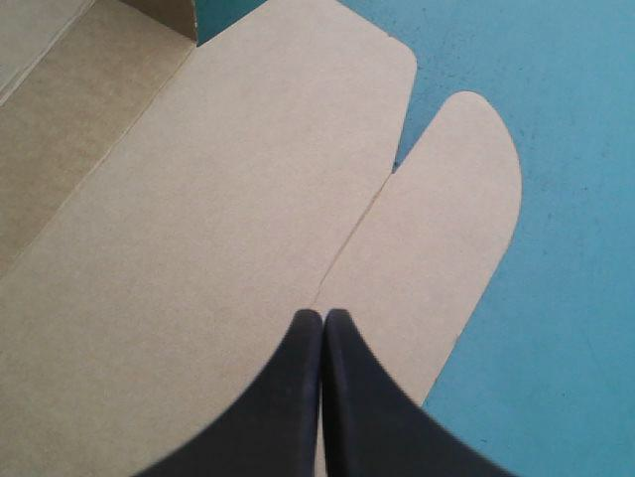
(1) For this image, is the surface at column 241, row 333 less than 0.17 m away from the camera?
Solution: No.
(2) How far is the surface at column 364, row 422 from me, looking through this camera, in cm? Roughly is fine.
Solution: 7 cm.
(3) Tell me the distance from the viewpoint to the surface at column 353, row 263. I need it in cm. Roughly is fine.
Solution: 36 cm.
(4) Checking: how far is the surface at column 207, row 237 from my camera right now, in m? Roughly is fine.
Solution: 0.34 m.
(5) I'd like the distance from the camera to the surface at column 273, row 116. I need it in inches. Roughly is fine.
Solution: 15 in.
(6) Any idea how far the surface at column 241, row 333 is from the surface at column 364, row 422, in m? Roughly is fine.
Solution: 0.26 m.
